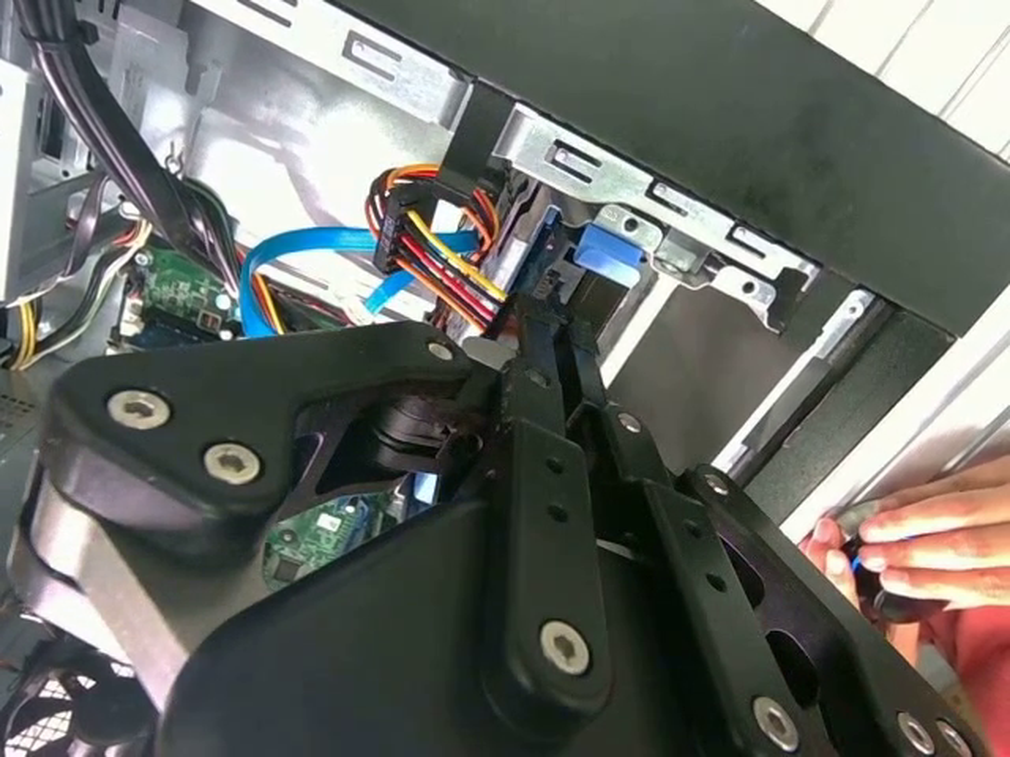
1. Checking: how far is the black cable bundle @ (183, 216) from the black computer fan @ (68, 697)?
About 304 millimeters.
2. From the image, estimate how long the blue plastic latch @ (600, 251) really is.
About 16 millimeters.
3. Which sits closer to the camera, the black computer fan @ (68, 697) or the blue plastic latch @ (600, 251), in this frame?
The blue plastic latch.
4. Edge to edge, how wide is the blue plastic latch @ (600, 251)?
About 10 millimeters.
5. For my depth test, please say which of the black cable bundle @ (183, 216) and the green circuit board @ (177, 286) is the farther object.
The green circuit board.
